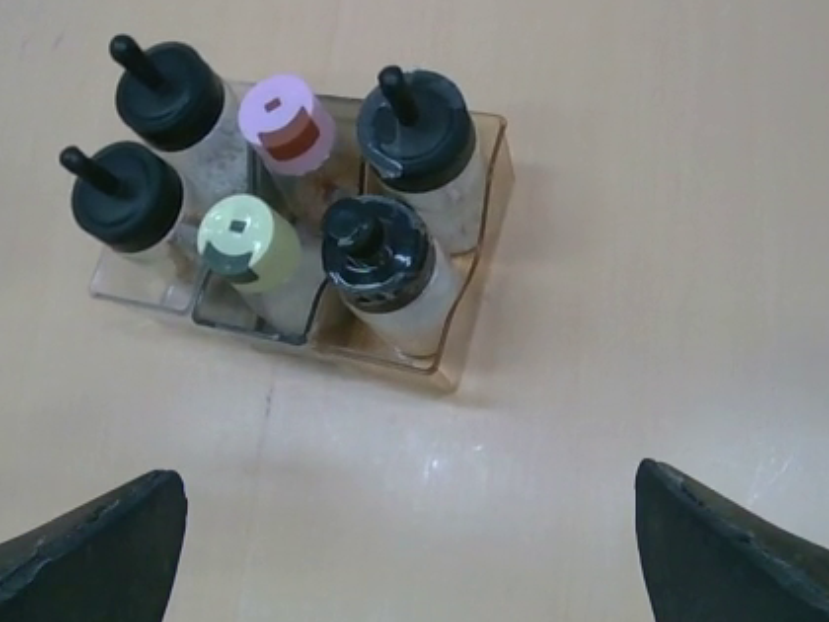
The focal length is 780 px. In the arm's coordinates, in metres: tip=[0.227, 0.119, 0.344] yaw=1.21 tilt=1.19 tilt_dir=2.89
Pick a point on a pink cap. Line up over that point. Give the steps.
Pink cap: at (287, 127)
Spot straight below the gripper: (571, 580)
Error right in the image ≈ -0.128 m
Error up in the image ≈ 0.238 m
Image right, in the arm's axes = (cos(yaw), sin(yaw)) = (cos(1.21), sin(1.21)) = (0.353, 0.936)
Image up, in the arm's axes = (-sin(yaw), cos(yaw)) = (-0.936, 0.353)
Move = error right * image right + error up * image up = -0.128 * (0.353, 0.936) + 0.238 * (-0.936, 0.353) = (-0.268, -0.036) m
Goal = tip + move = (0.227, 0.119) + (-0.268, -0.036) = (-0.041, 0.083) m
Length of the move = sqrt((-0.268)^2 + (-0.036)^2) = 0.270 m
Lined up before moving (within 0.02 m)? 0.270 >= 0.02, so no
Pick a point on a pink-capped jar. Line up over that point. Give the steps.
Pink-capped jar: at (308, 160)
Spot straight below the gripper: (571, 580)
Error right in the image ≈ -0.124 m
Error up in the image ≈ 0.230 m
Image right, in the arm's axes = (cos(yaw), sin(yaw)) = (cos(1.21), sin(1.21)) = (0.353, 0.936)
Image up, in the arm's axes = (-sin(yaw), cos(yaw)) = (-0.936, 0.353)
Move = error right * image right + error up * image up = -0.124 * (0.353, 0.936) + 0.230 * (-0.936, 0.353) = (-0.259, -0.035) m
Goal = tip + move = (0.227, 0.119) + (-0.259, -0.035) = (-0.032, 0.084) m
Length of the move = sqrt((-0.259)^2 + (-0.035)^2) = 0.261 m
Lined up before moving (within 0.02 m)? 0.261 >= 0.02, so no
